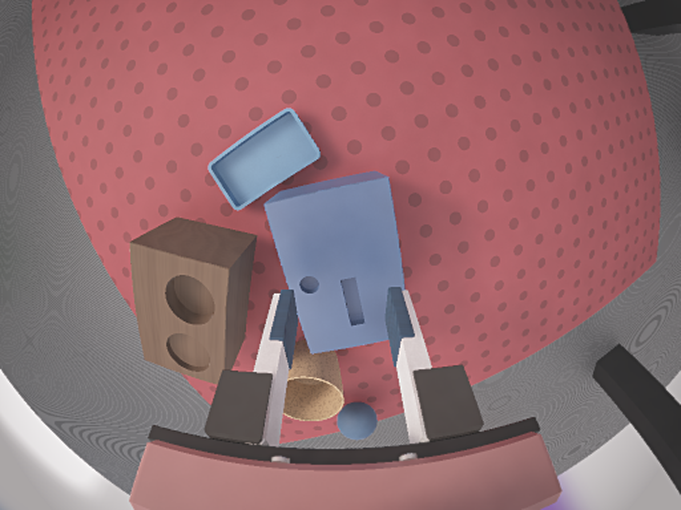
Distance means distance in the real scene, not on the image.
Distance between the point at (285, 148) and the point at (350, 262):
8.6 cm
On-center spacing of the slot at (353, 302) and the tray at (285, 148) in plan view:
9.8 cm
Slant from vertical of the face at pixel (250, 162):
90 deg
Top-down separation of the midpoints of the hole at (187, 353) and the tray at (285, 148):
12.6 cm
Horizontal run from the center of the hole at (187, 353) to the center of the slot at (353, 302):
11.4 cm
